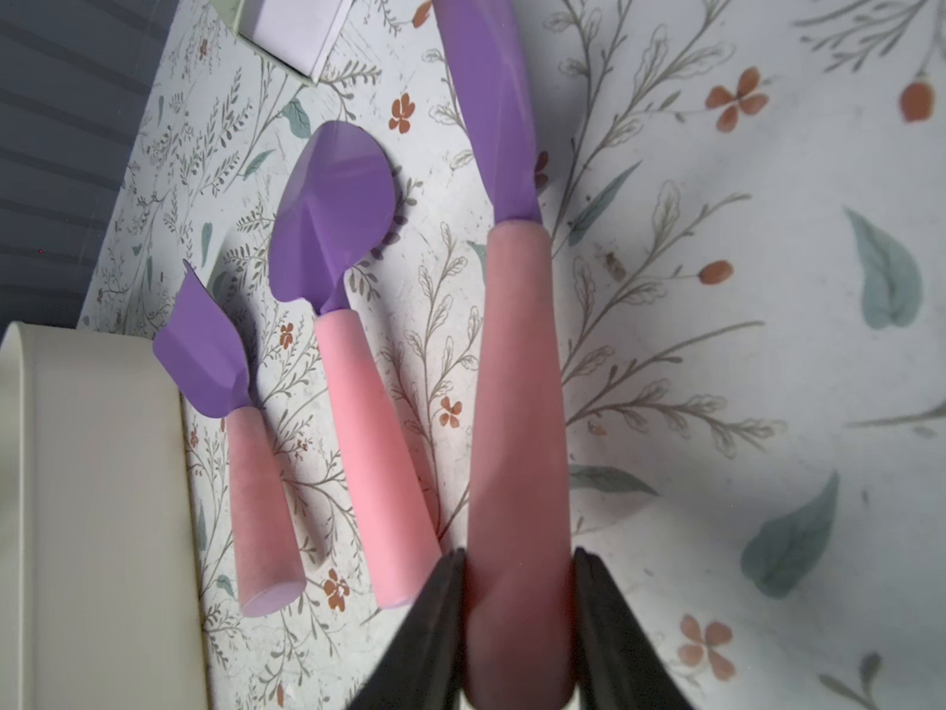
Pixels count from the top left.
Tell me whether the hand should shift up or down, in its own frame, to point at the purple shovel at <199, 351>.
down
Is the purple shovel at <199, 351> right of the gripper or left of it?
left
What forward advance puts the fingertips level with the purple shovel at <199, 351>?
166 mm
